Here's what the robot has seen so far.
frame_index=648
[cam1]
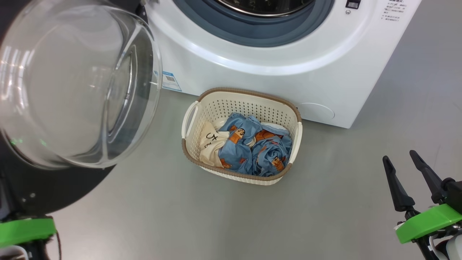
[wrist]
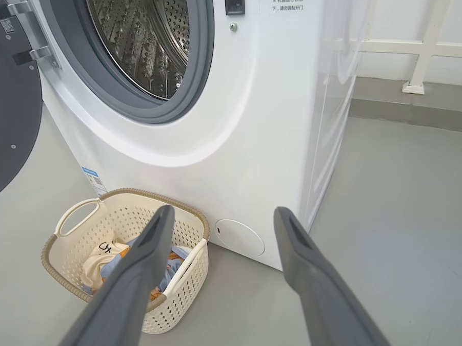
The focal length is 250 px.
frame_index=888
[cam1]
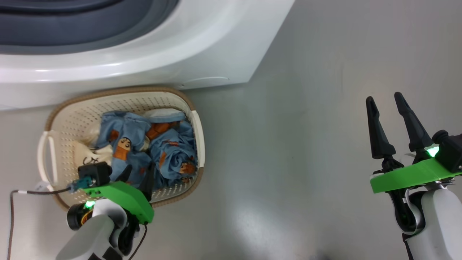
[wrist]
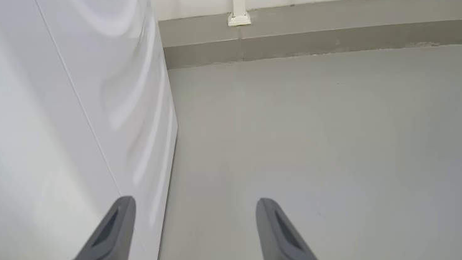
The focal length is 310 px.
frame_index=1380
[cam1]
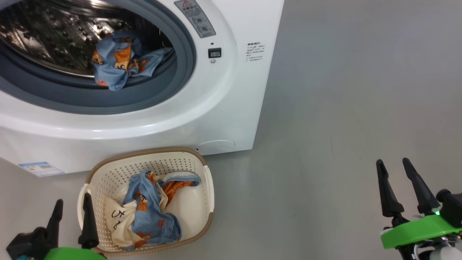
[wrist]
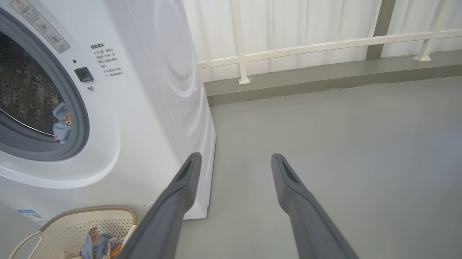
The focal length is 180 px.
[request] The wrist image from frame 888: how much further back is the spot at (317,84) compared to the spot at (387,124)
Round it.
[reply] Roughly 14 centimetres
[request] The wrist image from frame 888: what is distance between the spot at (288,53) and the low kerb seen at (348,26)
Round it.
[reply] Roughly 18 centimetres
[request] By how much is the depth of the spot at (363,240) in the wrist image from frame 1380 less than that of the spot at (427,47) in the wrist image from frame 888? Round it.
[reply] 53 centimetres
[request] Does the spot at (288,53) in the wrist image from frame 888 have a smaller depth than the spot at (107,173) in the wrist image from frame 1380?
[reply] No
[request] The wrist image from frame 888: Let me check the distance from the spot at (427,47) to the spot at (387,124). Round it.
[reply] Roughly 39 centimetres
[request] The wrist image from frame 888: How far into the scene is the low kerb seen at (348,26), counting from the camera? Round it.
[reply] Roughly 94 centimetres
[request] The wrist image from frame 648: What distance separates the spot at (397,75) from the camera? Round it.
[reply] Roughly 97 centimetres
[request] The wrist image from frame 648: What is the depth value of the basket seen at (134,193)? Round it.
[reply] Roughly 54 centimetres
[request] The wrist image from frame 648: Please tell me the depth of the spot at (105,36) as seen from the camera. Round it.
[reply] Roughly 47 centimetres
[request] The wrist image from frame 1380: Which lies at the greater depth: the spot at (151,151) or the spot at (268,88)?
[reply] The spot at (268,88)
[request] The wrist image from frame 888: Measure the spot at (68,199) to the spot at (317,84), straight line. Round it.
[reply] Roughly 71 centimetres
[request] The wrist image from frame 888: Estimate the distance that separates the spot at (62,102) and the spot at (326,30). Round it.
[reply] Roughly 85 centimetres
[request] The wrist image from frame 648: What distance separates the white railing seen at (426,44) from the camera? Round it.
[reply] Roughly 82 centimetres
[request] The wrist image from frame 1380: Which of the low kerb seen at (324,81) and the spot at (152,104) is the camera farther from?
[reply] The low kerb seen at (324,81)
